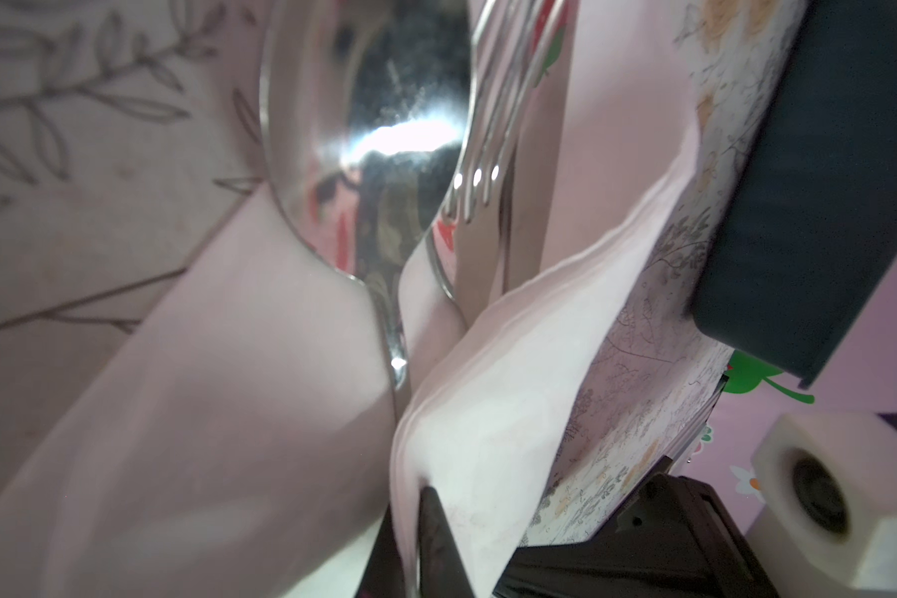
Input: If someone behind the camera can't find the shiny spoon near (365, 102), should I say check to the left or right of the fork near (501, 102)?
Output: left
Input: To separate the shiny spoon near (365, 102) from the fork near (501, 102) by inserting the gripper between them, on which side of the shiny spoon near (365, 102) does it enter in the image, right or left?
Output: right
